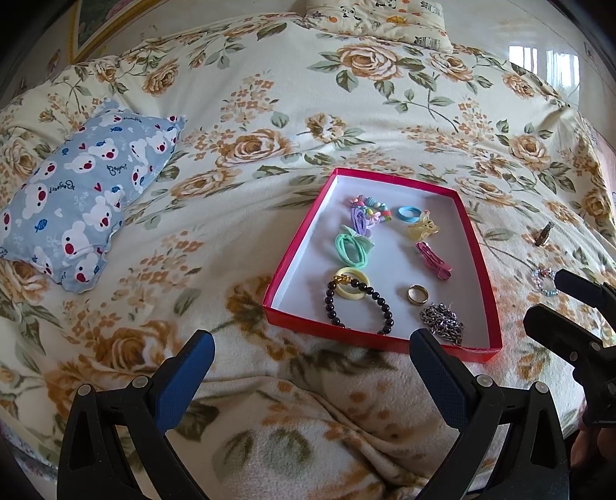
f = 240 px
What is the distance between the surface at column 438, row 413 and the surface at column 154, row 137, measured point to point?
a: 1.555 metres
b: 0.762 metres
b
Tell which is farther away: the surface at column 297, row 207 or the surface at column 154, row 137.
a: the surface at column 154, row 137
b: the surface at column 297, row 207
a
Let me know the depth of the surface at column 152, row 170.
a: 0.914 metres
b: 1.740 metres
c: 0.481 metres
c
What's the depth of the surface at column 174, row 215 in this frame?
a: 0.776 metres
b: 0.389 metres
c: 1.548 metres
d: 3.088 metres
b
